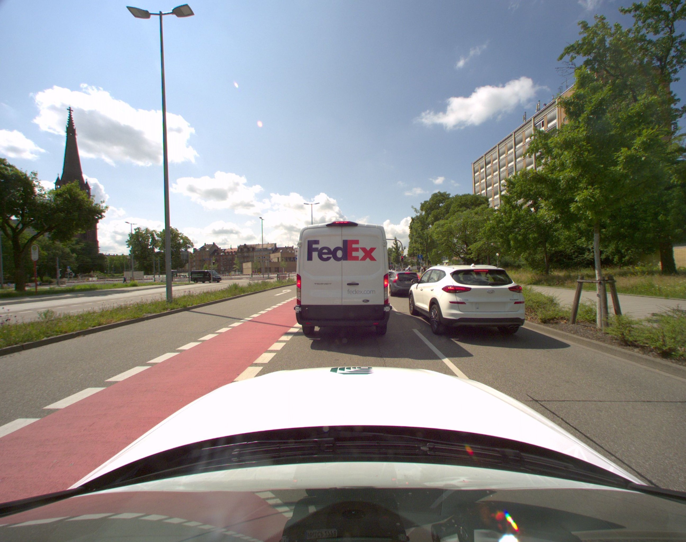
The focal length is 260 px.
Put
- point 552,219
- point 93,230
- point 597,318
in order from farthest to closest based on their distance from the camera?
point 93,230, point 552,219, point 597,318

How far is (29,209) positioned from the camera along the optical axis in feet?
69.1

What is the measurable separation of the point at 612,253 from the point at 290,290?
93.9 feet

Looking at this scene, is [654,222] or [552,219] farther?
[654,222]

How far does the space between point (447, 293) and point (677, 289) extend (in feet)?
34.9

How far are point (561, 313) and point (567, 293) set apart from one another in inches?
269

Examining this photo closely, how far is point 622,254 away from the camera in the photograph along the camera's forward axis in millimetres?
22694

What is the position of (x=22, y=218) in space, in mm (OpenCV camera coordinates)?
(-28643, -4441, 22586)

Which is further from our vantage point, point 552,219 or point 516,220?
point 516,220

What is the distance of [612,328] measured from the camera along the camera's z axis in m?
4.82

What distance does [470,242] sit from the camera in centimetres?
3254

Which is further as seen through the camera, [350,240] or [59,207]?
[59,207]

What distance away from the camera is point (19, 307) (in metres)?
14.1

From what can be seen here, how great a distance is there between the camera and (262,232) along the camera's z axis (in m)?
53.5

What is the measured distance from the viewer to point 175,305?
9.83 m

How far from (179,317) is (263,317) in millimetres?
2769

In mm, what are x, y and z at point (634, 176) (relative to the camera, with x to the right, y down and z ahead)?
(5913, -1890, 5290)

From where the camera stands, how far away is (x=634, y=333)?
4.43 m

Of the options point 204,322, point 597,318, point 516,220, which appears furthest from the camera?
point 516,220

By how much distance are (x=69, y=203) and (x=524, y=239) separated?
3707cm

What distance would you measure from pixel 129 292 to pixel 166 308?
1775 centimetres

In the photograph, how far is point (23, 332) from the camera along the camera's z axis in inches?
211

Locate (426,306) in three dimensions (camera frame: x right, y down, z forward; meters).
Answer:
(2.13, 1.00, 6.97)
